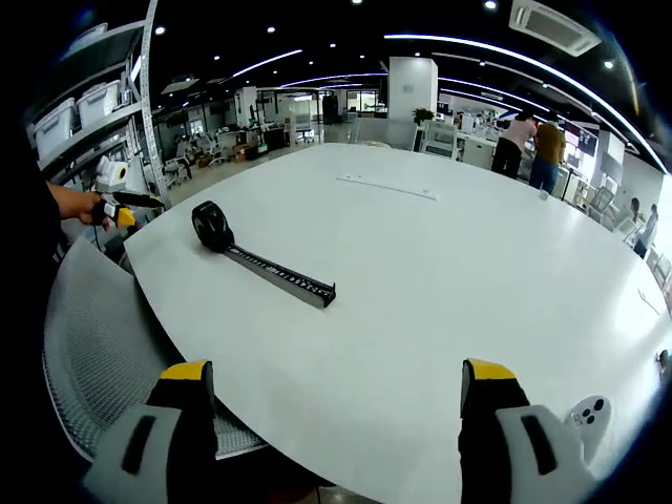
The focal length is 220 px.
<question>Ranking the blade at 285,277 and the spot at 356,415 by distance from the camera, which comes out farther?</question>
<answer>Farther: the blade at 285,277</answer>
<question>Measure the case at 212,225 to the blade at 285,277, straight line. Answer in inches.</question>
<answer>My estimate is 6.9 inches.</answer>
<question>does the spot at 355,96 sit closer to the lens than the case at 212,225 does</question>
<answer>No.</answer>
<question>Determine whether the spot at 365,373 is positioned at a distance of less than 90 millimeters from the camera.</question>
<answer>No.</answer>
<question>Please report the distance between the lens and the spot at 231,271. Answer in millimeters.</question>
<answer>It's roughly 328 millimeters from the lens.</answer>
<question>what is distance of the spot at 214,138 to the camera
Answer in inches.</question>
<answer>154.1 inches, roughly.</answer>
